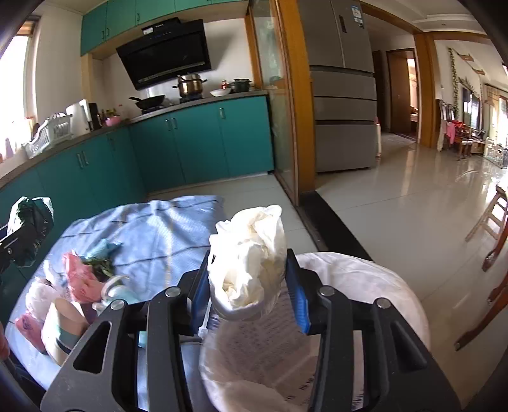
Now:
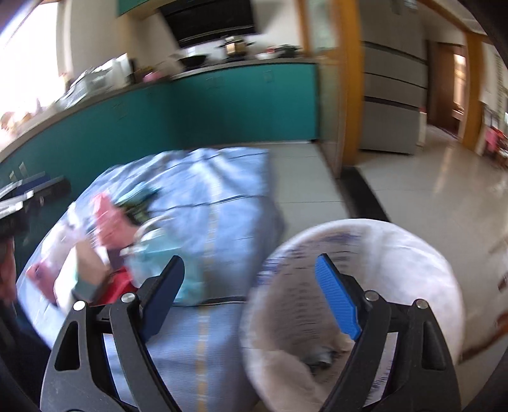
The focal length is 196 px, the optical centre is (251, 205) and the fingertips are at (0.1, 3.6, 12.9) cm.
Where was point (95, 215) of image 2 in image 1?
[66, 272]
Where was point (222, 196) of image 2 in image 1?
[175, 249]
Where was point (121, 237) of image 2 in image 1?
[91, 293]
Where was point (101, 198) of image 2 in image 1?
[71, 258]
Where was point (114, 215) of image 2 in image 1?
[83, 273]
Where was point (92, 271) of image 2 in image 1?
[71, 323]
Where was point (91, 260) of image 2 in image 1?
[68, 314]
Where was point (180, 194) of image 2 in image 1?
[139, 248]
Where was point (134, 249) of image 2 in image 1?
[103, 304]
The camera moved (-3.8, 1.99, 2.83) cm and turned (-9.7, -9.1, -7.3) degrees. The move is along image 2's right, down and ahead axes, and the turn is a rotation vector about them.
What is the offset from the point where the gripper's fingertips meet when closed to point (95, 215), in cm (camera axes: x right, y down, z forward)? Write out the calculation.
In image 1: (66, 272)
Lens distortion: too large to triangulate
Depth by eye ≈ 18.4 cm
Right of the camera ≈ -19.4 cm
Down from the camera ≈ 1.2 cm
Offset = (right, down, depth) − fingertips = (-19.4, 1.2, 18.4) − (0.1, 3.6, 12.9) = (-19.5, -2.4, 5.5) cm
Between the fingers? no
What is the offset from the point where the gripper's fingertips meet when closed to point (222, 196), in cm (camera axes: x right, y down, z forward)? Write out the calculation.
In image 1: (175, 249)
Lens distortion: too large to triangulate
Depth by eye ≈ 30.9 cm
Right of the camera = (x − centre x) × depth ÷ focal length = (222 − 251) × 30.9 ÷ 196 = -4.6 cm
Down from the camera = (y − centre y) × depth ÷ focal length = (196 − 205) × 30.9 ÷ 196 = -1.4 cm
Offset = (right, down, depth) − fingertips = (-4.6, -1.4, 30.9) − (0.1, 3.6, 12.9) = (-4.7, -5.0, 18.0) cm
Between the fingers? no
